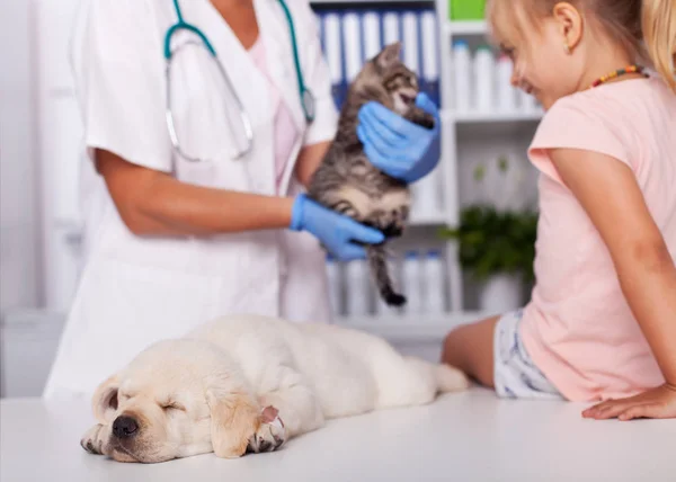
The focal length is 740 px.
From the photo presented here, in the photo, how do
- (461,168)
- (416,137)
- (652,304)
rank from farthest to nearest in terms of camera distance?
(461,168), (416,137), (652,304)

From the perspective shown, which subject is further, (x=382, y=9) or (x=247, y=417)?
(x=382, y=9)

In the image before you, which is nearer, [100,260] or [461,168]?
[100,260]

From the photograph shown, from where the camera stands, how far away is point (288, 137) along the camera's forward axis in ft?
4.51

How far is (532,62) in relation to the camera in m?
1.15

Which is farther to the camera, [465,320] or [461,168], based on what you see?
[461,168]

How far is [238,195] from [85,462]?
1.74 ft

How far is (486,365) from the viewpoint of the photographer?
1.23 m

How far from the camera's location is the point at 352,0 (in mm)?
2479

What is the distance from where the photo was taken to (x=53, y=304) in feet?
8.54

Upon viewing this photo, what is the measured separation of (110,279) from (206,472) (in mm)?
626

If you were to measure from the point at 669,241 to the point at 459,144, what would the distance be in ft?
6.04

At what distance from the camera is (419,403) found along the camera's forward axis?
39.9 inches

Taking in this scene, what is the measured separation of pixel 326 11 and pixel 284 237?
1375 millimetres

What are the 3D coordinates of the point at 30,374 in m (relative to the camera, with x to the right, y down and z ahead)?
(-0.90, 0.39, 2.16)

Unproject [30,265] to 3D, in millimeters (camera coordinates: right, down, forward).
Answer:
(-1056, 83, 2531)

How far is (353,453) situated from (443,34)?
77.7 inches

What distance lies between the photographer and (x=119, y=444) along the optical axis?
708 mm

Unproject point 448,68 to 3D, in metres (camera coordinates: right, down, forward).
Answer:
(0.37, -0.58, 2.48)

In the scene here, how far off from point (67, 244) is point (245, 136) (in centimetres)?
154

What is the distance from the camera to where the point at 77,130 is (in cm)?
261

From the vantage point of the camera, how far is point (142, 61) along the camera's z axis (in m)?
1.20

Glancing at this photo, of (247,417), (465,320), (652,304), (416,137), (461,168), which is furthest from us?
(461,168)
